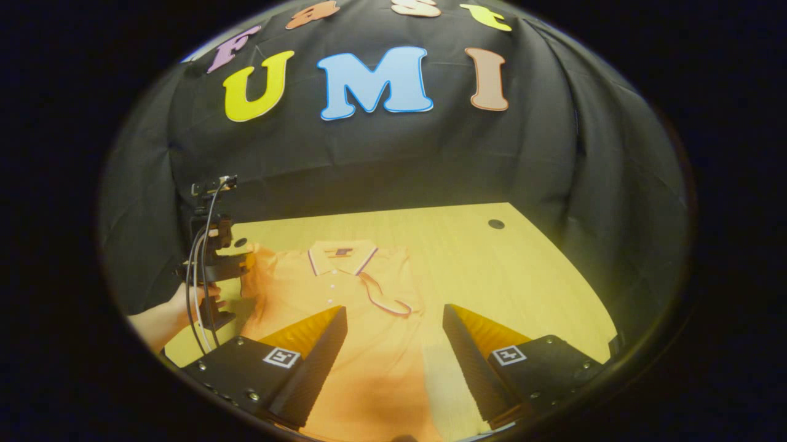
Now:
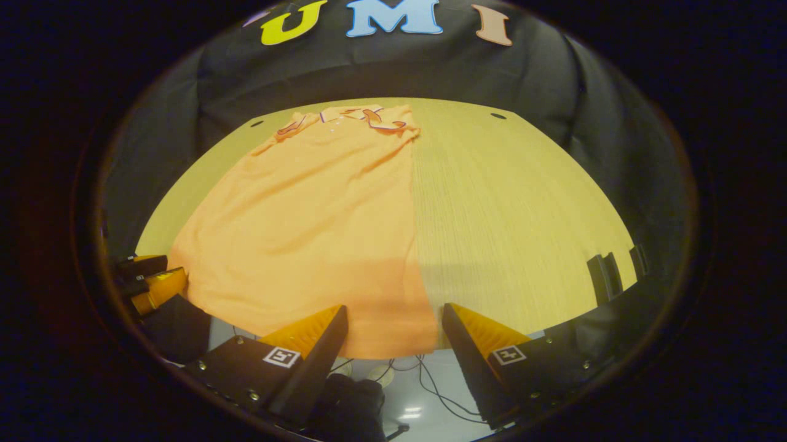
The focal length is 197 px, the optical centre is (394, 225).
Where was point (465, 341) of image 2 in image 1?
on the gripper
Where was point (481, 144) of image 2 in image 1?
[482, 301]
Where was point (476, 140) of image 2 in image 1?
[477, 296]
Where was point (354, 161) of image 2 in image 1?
[365, 358]
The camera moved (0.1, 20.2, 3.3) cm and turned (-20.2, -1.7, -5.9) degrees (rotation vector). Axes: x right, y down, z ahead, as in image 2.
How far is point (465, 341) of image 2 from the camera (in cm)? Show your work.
In image 1: it moves with the camera, so can't triangulate
Depth by eye ~ 8.8 cm
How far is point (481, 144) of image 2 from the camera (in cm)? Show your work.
In image 1: (482, 301)
Lens distortion: too large to triangulate
Depth by eye ~ 27.4 cm
